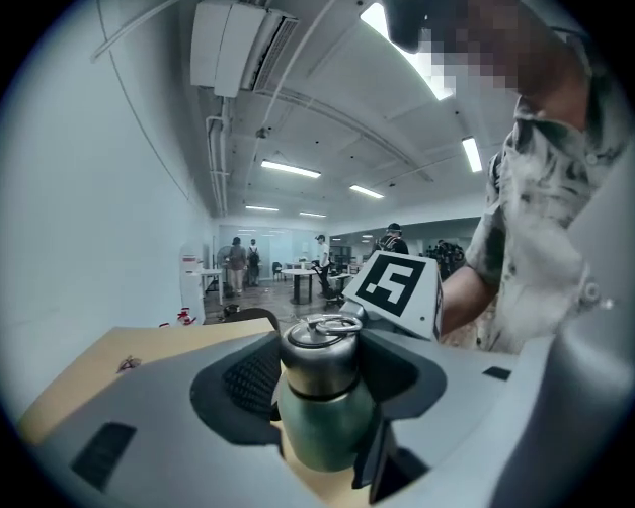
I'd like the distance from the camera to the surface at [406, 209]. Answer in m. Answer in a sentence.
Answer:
The z-distance from the camera to the surface at [406, 209] is 4.71m.
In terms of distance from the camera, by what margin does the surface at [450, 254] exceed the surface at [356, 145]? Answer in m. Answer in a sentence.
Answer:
Relative to the surface at [356, 145], the surface at [450, 254] is further back by 0.55m.
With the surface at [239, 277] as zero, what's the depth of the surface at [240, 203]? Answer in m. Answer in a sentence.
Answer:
The surface at [240, 203] is more remote from the camera than the surface at [239, 277] by 1.32m.
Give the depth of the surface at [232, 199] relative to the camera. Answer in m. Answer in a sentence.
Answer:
As far as I can tell, the surface at [232, 199] is 5.16m from the camera.
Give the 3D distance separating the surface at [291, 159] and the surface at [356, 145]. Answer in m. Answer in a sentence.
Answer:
In the real scene, the surface at [291, 159] and the surface at [356, 145] are separated by 1.72m, point to point.
